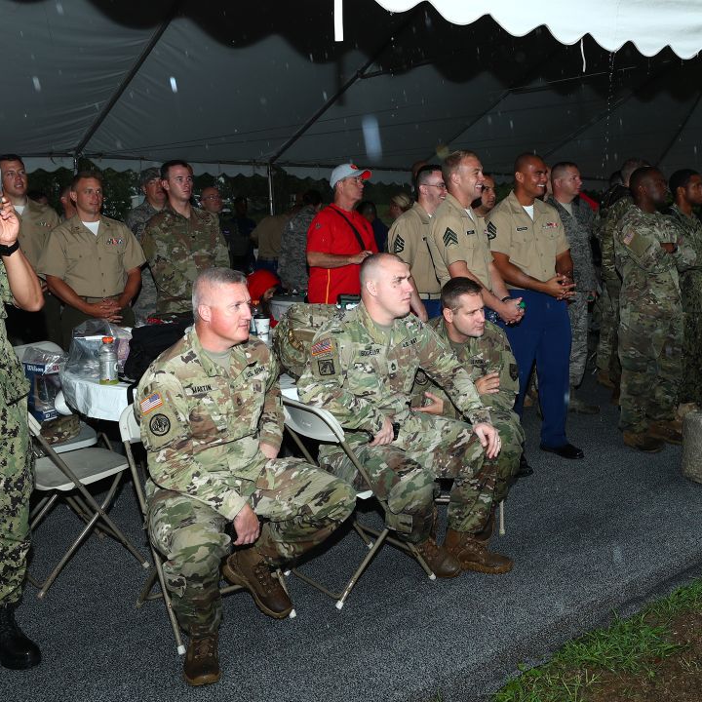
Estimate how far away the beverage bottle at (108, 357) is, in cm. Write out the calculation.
Edges: (107, 335), (109, 384)
Real size: about 22.0 cm
Size in the image = sqrt((109 - 107)^2 + (384 - 335)^2) = 49 px
Focal length: about 890 px
Depth = focal length * real size / size in the image = 890 * 22.0 / 49 = 399.6 cm
